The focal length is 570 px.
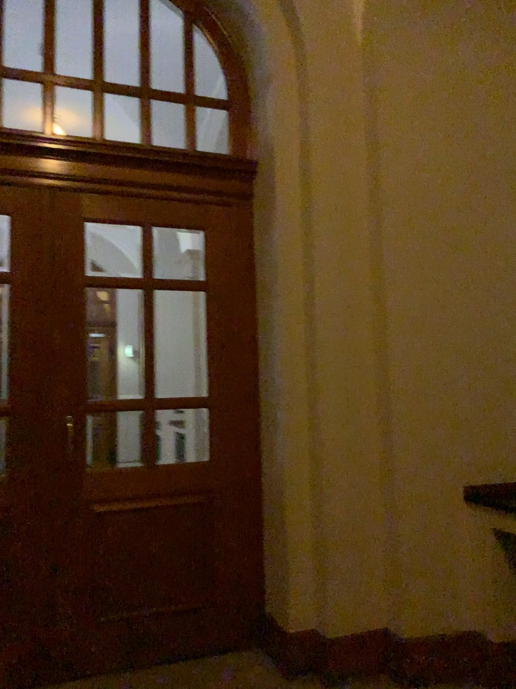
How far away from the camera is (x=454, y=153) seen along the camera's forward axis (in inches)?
127

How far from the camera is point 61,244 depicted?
10.3 ft

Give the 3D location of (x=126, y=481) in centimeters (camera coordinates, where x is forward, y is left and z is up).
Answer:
(317, 72, -80)

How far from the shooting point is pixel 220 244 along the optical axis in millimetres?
3459

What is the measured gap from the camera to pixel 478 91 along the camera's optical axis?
328 centimetres

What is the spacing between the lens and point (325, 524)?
301 centimetres

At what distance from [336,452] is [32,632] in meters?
1.81

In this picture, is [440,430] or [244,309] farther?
[244,309]

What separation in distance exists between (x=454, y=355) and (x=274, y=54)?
77.1 inches

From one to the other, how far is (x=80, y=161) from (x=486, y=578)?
3.07 meters

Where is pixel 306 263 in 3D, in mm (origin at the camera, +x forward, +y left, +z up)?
(3176, -275, 406)

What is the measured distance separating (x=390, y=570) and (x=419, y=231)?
5.92ft

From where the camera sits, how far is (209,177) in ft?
11.2

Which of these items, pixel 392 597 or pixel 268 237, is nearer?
pixel 392 597

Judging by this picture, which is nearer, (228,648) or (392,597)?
(392,597)

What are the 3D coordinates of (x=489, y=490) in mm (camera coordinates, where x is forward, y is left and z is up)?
(2934, -1191, -783)

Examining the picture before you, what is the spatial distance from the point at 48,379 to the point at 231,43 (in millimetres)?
2215

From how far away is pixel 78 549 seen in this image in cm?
304

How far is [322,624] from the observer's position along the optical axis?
9.77ft

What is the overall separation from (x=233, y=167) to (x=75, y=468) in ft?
6.41

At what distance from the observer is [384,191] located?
122 inches
